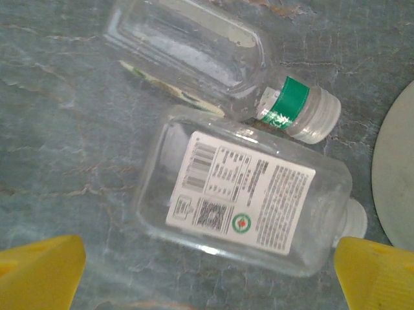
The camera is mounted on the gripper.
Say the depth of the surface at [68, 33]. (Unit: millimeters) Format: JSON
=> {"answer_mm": 196}
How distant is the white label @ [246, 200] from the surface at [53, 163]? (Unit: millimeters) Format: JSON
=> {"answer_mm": 152}
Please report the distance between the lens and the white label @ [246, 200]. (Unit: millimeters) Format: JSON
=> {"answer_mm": 163}
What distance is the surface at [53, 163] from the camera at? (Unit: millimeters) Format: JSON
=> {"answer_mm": 198}
